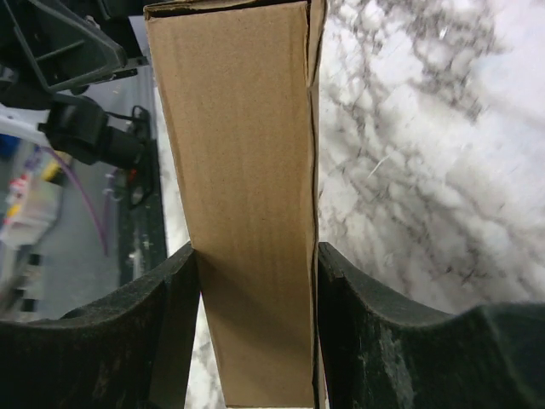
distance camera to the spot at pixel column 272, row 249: 12.3 cm
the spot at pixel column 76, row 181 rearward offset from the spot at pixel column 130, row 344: 70.9 cm
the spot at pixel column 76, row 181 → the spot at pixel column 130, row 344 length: 83.5 cm
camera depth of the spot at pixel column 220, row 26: 9.5 cm
